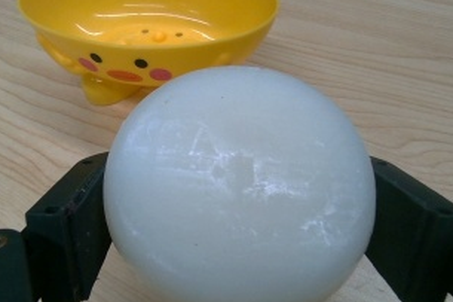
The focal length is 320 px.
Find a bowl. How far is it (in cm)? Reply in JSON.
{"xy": [129, 33], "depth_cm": 18.8}
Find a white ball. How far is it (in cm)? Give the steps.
Position in the image: (241, 198)
Edge pixels: (104, 197), (375, 197)
Span in the image = 375 - 104 = 271 px
True span ~ 6.2 cm
Distance from the camera = focal length * true span / span in the image = 320 * 6.2 / 271 = 7.3 cm
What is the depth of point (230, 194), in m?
0.067
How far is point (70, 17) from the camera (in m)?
0.177
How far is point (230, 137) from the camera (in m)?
0.072
